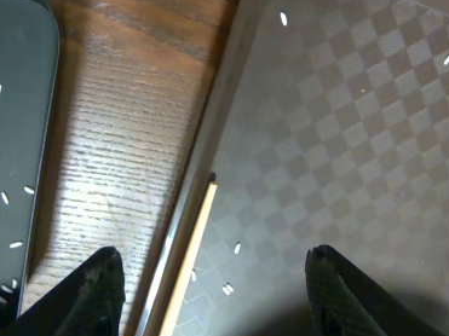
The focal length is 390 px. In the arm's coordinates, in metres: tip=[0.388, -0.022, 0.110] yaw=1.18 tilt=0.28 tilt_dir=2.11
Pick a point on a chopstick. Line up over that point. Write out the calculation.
Chopstick: at (190, 258)
Spot straight below the gripper: (177, 139)
Error right in the image ≈ 0.006 m
Error up in the image ≈ -0.070 m
Image right, in the arm's axes = (cos(yaw), sin(yaw)) = (cos(1.18), sin(1.18)) = (0.381, 0.925)
Image up, in the arm's axes = (-sin(yaw), cos(yaw)) = (-0.925, 0.381)
Move = error right × image right + error up × image up = 0.006 × (0.381, 0.925) + (-0.070) × (-0.925, 0.381) = (0.067, -0.021) m
New position = tip + move = (0.388, -0.022) + (0.067, -0.021) = (0.455, -0.043) m
Distance to move = √(0.067² + (-0.021)²) = 0.070 m
Lined up before the move (within 0.02 m)? 0.070 ≥ 0.02, so no
